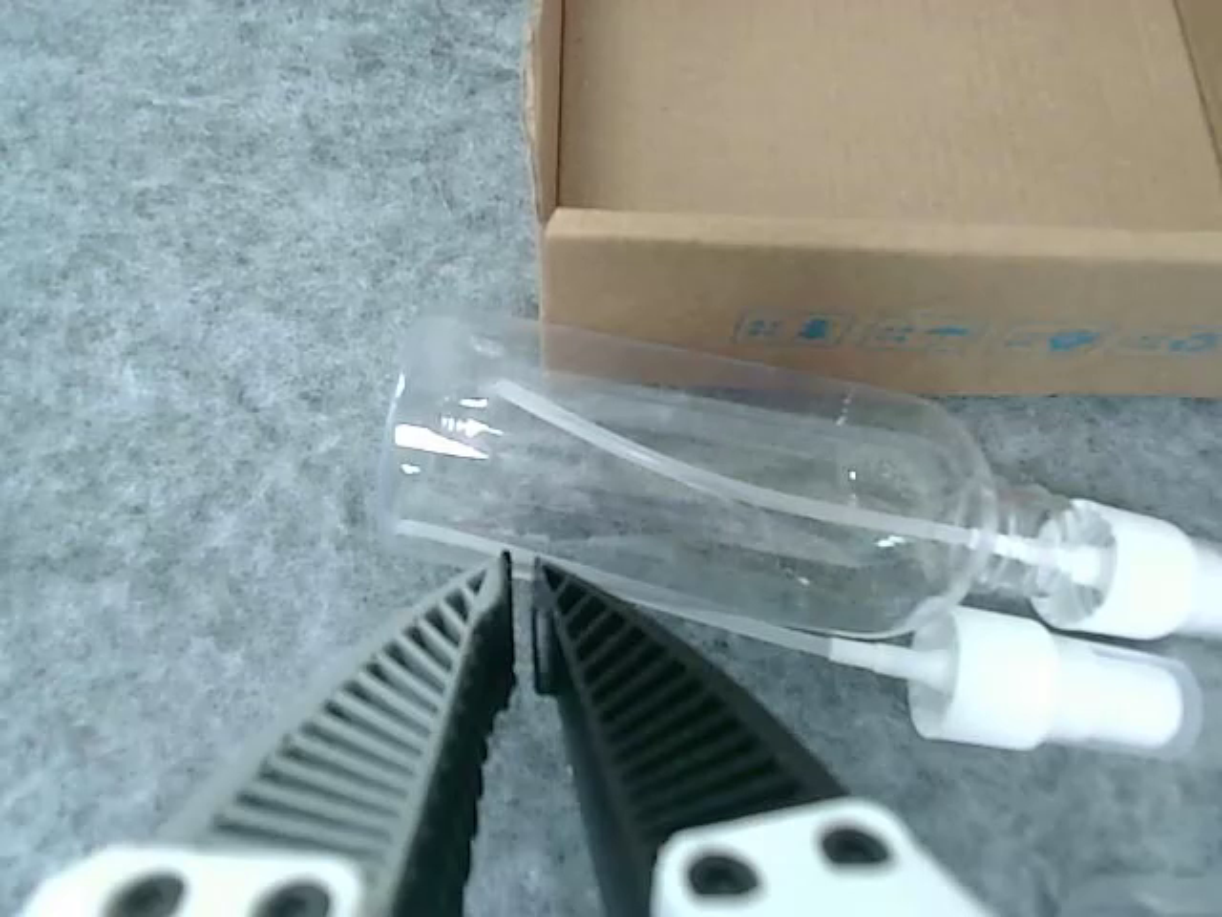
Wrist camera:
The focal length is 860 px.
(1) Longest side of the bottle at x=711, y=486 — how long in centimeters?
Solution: 13.5
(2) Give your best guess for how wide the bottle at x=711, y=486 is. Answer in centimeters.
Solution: 4.4
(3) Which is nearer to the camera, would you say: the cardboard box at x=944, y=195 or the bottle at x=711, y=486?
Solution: bottle
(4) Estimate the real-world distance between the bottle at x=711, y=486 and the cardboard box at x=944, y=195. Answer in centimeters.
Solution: 9.0
